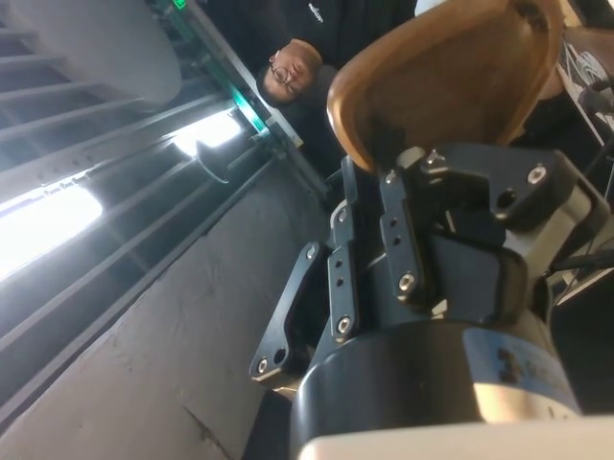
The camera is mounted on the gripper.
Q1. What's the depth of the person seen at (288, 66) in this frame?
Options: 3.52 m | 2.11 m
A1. 2.11 m

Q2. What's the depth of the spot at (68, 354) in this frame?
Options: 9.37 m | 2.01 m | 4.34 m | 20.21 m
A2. 2.01 m

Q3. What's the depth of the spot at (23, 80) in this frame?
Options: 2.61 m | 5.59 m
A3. 2.61 m

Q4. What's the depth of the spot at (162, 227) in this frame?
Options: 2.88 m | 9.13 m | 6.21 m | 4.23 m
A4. 2.88 m

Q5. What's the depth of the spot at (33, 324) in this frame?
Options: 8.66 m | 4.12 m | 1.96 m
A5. 1.96 m

